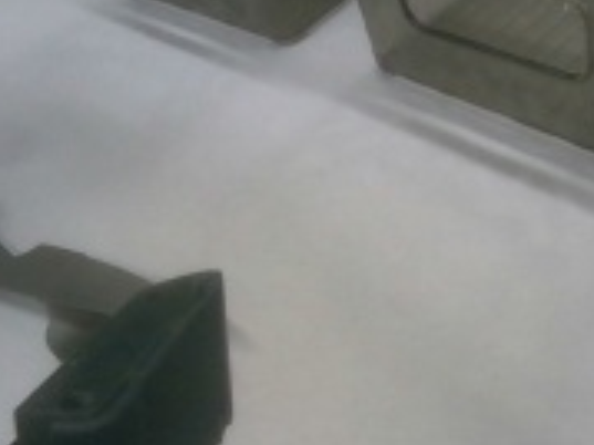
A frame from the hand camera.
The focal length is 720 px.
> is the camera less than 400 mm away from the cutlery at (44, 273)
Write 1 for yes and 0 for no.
1
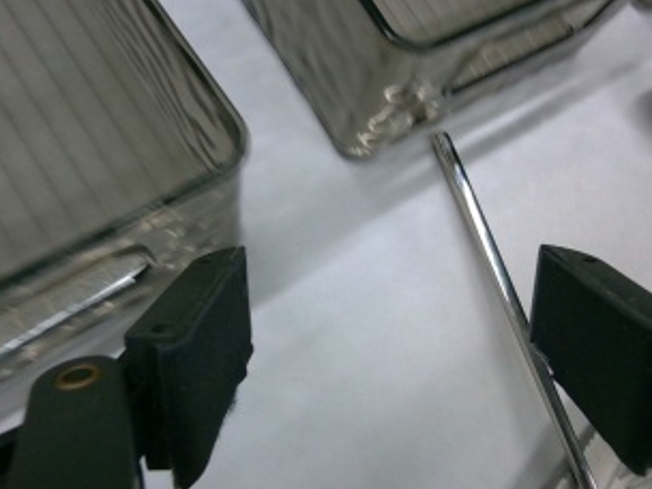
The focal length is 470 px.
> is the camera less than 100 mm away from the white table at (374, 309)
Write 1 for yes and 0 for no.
0
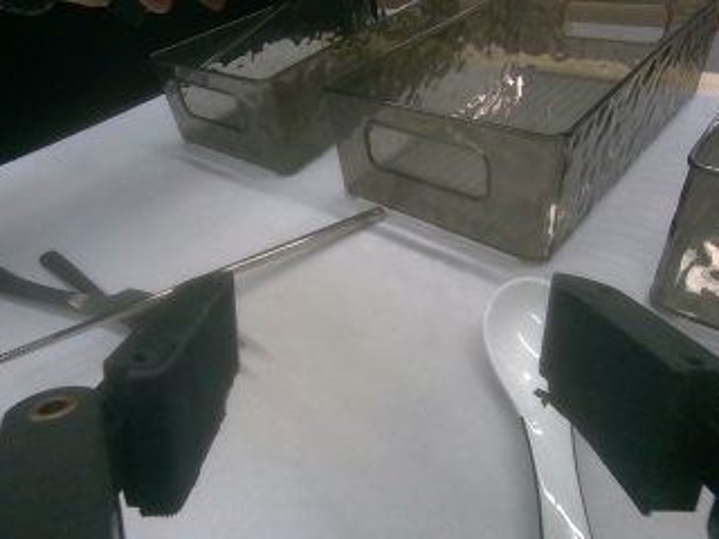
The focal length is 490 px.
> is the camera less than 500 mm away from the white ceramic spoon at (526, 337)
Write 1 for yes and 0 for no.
1
